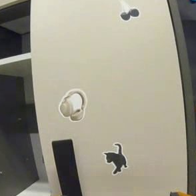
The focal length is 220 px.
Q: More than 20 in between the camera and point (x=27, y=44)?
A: yep
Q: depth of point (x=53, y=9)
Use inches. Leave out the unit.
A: 14.8
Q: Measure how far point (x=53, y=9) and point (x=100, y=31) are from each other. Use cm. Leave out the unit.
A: 10.7
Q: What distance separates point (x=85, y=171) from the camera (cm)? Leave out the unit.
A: 38.2
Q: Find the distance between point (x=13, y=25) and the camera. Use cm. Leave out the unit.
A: 62.6
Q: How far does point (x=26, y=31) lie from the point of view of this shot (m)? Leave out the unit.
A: 0.726
